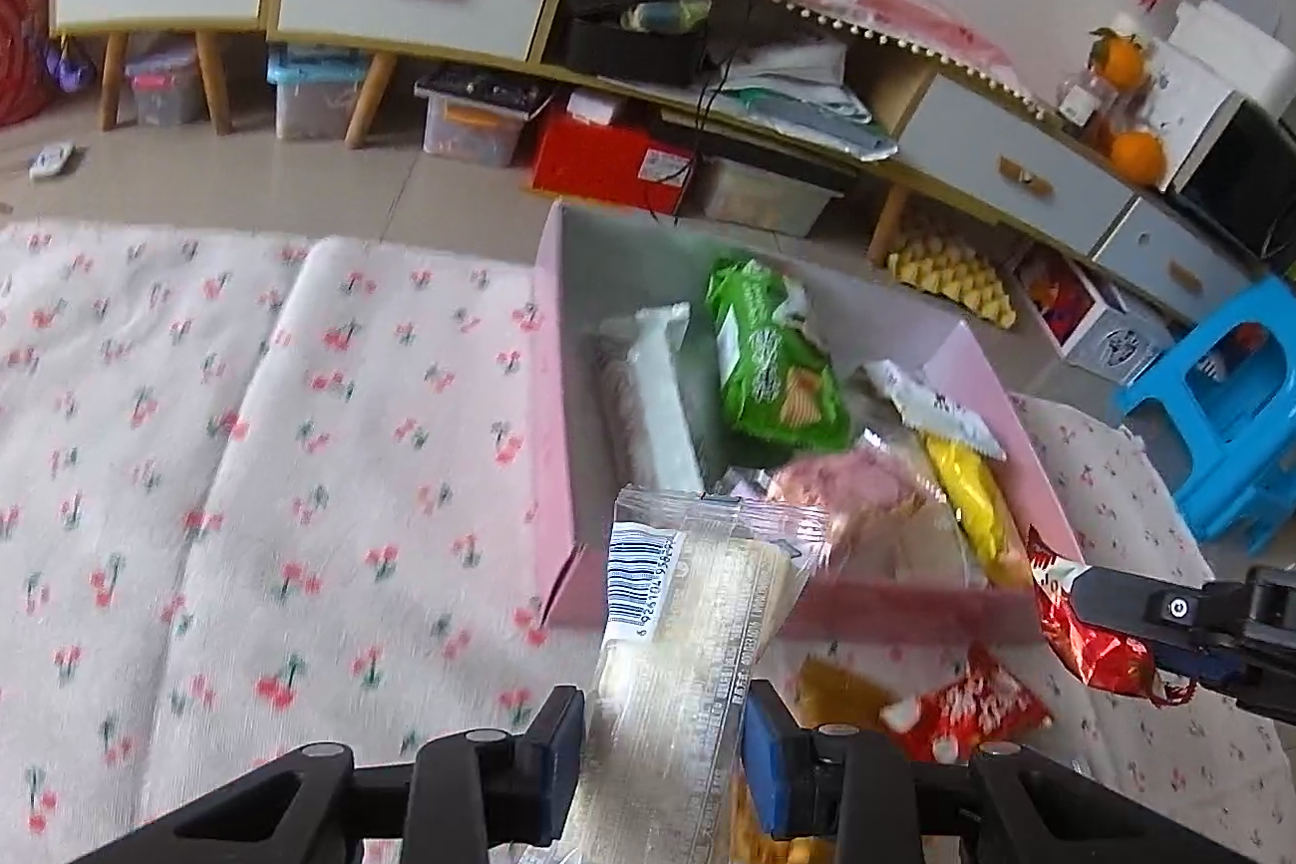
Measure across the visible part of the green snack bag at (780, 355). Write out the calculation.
Real size ≈ 4.6 cm
Endpoints: (719, 366), (820, 349)
Size in pixels = √((820 - 719)² + (366 - 349)²) = 102 px
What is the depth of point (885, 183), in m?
1.111
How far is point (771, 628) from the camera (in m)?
0.159
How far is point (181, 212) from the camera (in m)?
0.759
